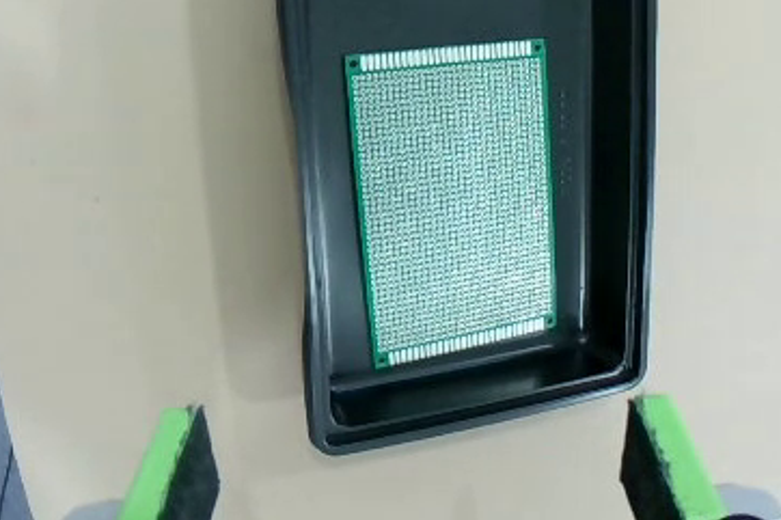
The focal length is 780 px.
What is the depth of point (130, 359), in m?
0.26
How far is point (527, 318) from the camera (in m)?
0.32
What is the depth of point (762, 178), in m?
0.35
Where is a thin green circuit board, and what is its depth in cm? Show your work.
Location: (449, 121)
Edge pixels: (444, 49), (469, 348)
Size in pixels = sqrt((469 - 444)^2 + (348 - 49)^2) = 300 px
Actual size: about 11.8 cm
Depth = focal length * actual size / size in pixels = 780 * 11.8 / 300 = 30.7 cm
